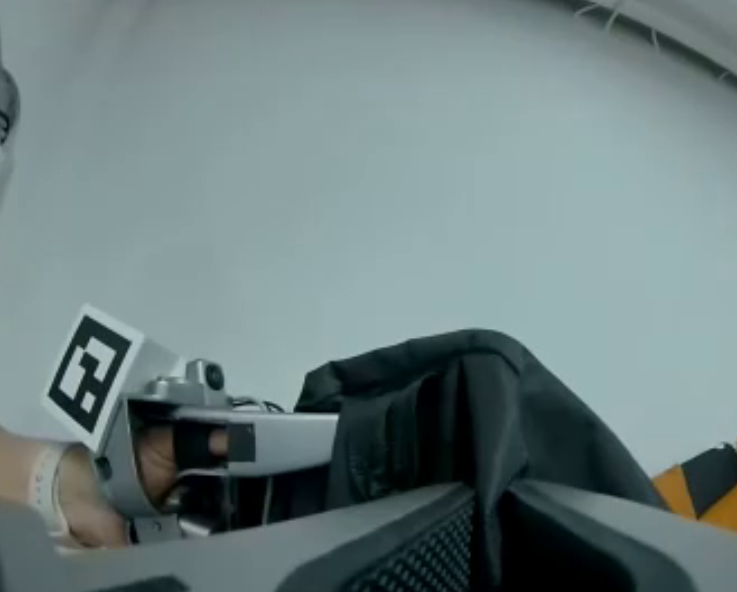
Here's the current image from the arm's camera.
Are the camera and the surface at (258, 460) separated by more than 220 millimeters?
No.

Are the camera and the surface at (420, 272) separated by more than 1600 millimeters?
No.

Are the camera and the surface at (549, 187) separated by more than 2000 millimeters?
No.

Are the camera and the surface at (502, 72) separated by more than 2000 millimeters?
No.

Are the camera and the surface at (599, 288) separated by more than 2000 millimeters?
No.

